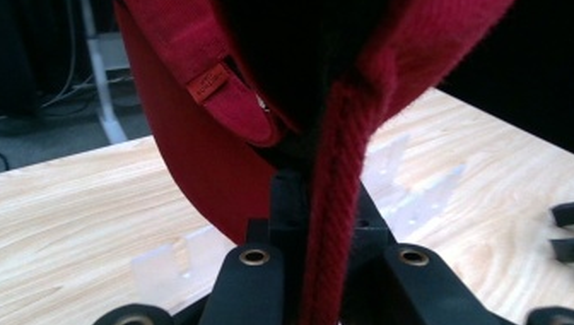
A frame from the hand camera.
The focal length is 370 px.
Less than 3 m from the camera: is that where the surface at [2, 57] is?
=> yes
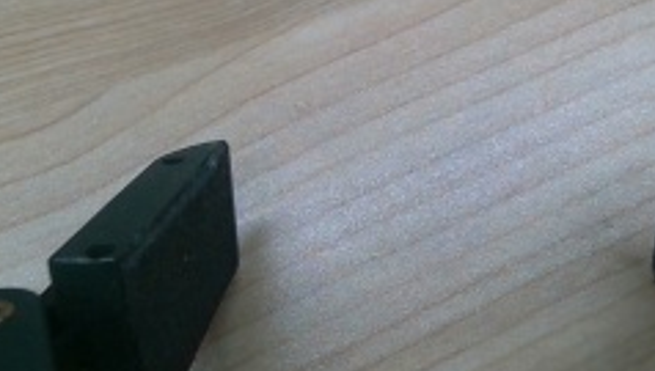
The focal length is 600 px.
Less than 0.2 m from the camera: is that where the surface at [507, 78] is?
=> yes
